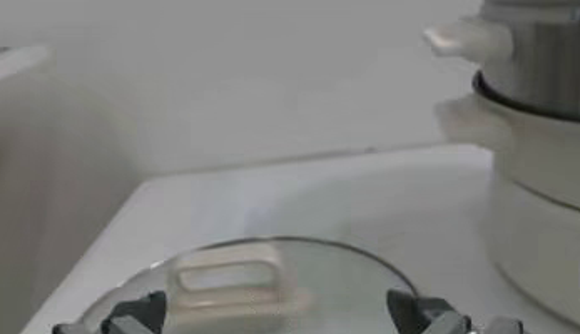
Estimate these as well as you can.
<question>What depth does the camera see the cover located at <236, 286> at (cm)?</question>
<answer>I'd say 39.8 centimeters.</answer>
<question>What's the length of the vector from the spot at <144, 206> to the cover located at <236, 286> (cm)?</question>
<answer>Best guess: 31.5 centimeters.</answer>
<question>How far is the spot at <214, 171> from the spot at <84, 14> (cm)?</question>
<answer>Around 27.0 centimeters, point to point.</answer>
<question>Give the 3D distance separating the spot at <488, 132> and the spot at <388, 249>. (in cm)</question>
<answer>The distance is about 16.6 centimeters.</answer>
